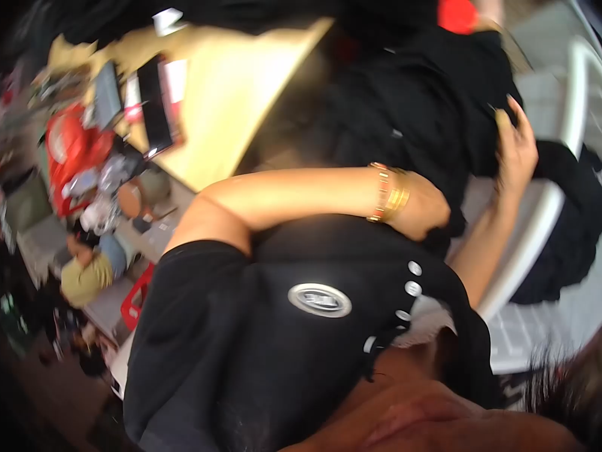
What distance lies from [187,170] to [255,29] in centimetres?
23.1

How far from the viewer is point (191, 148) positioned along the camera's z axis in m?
0.308

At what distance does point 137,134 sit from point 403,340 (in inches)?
18.28

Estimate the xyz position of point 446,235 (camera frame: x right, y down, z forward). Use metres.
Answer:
(0.208, 0.013, 0.284)

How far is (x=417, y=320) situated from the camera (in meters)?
0.163

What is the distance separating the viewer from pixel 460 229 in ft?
1.034

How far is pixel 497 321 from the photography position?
450mm

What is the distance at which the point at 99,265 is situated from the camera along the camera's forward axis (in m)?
1.027

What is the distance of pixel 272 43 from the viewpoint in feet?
0.729

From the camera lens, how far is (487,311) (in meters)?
0.275

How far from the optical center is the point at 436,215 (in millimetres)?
226

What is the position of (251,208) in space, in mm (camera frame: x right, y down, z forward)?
(-52, -19, 242)

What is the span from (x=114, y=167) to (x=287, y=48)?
0.557 metres

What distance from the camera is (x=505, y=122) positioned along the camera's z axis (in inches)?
6.99

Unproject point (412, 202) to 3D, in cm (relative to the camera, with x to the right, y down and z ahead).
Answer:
(11.0, -2.4, 21.0)
